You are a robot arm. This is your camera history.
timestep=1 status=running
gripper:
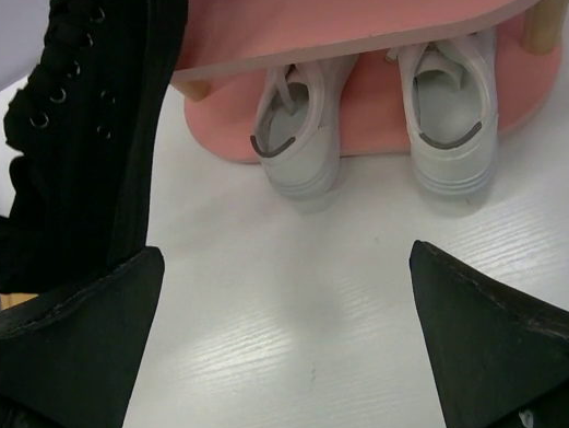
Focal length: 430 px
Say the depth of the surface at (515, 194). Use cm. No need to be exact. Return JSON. {"answer_cm": 37}
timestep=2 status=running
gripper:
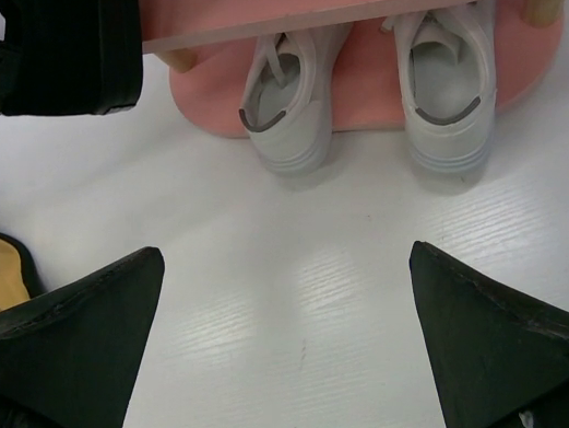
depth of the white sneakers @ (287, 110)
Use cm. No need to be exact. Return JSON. {"answer_cm": 33}
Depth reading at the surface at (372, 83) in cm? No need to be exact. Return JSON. {"answer_cm": 40}
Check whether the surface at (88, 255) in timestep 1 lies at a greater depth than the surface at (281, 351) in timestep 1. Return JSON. {"answer": false}
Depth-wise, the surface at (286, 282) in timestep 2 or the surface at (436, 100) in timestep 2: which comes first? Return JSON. {"answer": "surface at (436, 100) in timestep 2"}
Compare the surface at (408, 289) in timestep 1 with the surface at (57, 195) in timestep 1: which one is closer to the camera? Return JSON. {"answer": "surface at (57, 195) in timestep 1"}
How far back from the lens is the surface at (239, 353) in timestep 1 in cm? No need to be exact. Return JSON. {"answer_cm": 44}
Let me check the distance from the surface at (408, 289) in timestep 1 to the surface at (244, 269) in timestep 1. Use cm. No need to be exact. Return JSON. {"answer_cm": 17}
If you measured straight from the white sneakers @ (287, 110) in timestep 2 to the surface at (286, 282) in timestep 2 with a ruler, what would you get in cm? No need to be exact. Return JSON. {"answer_cm": 17}
